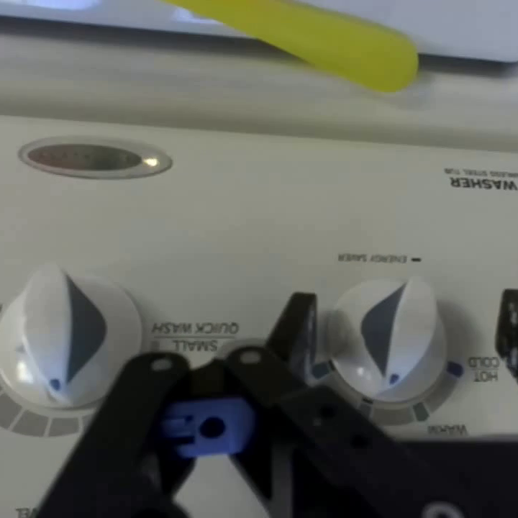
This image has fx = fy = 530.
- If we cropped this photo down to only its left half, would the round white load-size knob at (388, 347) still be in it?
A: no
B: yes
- A
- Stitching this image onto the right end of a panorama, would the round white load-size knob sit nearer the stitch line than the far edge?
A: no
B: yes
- A
